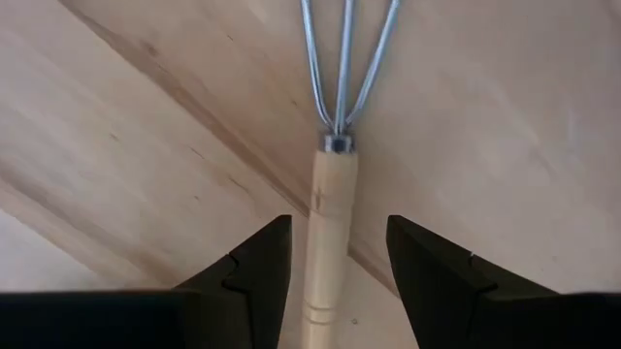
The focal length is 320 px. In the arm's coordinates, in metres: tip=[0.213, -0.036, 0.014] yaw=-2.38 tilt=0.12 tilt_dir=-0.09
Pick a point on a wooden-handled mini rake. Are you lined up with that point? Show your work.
Wooden-handled mini rake: at (330, 209)
Spot straight below the gripper: (342, 216)
Error right in the image ≈ -0.004 m
Error up in the image ≈ 0.003 m
Image right, in the arm's axes = (cos(yaw), sin(yaw)) = (cos(-2.38), sin(-2.38)) = (-0.724, -0.690)
Image up, in the arm's axes = (-sin(yaw), cos(yaw)) = (0.690, -0.724)
Move = error right × image right + error up × image up = -0.004 × (-0.724, -0.690) + 0.003 × (0.690, -0.724) = (0.005, 0.001) m
Goal = tip + move = (0.213, -0.036) + (0.005, 0.001) = (0.218, -0.035) m
Length of the move = √(0.005² + 0.001²) = 0.005 m
Lined up (within 0.02 m)? 0.005 < 0.02, so yes
